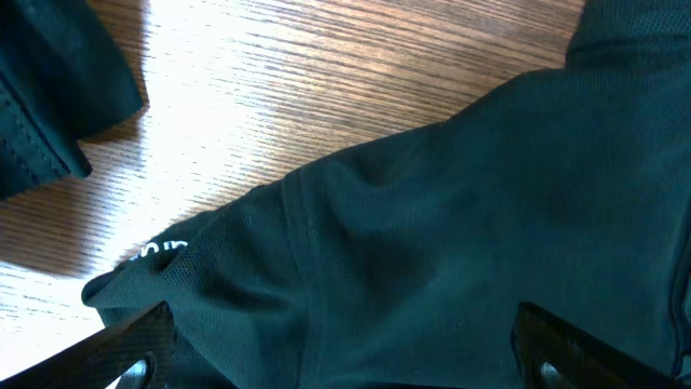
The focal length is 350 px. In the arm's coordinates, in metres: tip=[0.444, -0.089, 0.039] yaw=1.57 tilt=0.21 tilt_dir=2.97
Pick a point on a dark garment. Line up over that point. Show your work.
Dark garment: pixel (349, 281)
Spot straight below the gripper: (340, 266)
Offset right in the image ≈ 0.003 m
Offset up in the image ≈ -0.007 m
Image right, in the arm's axes = (cos(yaw), sin(yaw)) = (cos(1.57), sin(1.57)) = (0.001, 1.000)
Image up, in the arm's axes = (-sin(yaw), cos(yaw)) = (-1.000, 0.001)
Move = offset right × image right + offset up × image up = 0.003 × (0.001, 1.000) + (-0.007) × (-1.000, 0.001) = (0.007, 0.003) m
New position = tip + move = (0.444, -0.089) + (0.007, 0.003) = (0.451, -0.086) m
Distance to move = √(0.007² + 0.003²) = 0.008 m
Already lined up (within 0.02 m)? 0.008 < 0.02, so yes
